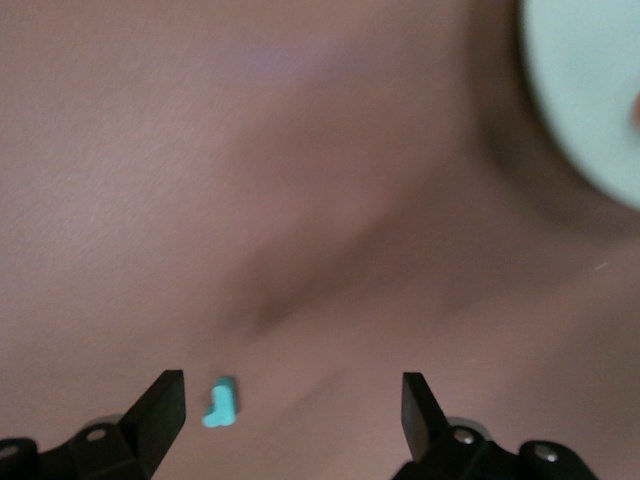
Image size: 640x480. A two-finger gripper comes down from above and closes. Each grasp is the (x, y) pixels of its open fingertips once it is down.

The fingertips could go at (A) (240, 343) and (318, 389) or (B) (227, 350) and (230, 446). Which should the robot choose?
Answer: B

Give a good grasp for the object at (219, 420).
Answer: [[182, 379], [266, 416]]

